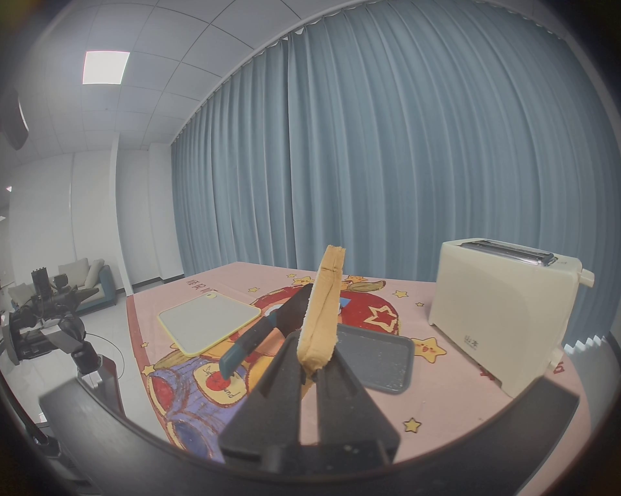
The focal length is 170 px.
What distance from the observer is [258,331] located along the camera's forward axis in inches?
8.97

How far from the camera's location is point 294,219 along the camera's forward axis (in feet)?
3.971

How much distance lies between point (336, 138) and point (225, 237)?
1563 millimetres

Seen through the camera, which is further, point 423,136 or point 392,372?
point 423,136

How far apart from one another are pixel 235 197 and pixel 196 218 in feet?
3.641

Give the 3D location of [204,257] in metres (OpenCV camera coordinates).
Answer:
(-1.579, 0.139, 2.261)

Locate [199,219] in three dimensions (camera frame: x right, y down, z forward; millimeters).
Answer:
(-1614, -421, 2152)

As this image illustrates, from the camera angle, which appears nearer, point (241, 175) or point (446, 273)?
point (446, 273)

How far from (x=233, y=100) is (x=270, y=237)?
1637 millimetres

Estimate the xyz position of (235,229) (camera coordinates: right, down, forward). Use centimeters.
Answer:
(-78.9, -19.3, 168.5)

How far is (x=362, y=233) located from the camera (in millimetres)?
1013

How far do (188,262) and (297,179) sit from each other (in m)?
2.821

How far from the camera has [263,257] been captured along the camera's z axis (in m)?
1.527

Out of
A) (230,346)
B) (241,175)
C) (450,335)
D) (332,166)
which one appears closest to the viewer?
(450,335)

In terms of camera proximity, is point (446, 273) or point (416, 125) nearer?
point (446, 273)

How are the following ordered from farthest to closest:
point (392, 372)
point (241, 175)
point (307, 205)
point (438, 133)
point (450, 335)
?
1. point (241, 175)
2. point (307, 205)
3. point (438, 133)
4. point (450, 335)
5. point (392, 372)

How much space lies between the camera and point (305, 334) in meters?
0.069

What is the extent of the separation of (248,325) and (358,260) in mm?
863

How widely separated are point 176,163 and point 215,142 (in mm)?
1667

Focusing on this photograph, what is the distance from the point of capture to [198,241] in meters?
2.309

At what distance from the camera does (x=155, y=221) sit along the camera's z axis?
8.257 feet

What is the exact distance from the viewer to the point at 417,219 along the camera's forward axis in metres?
0.825

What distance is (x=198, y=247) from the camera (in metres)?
2.349
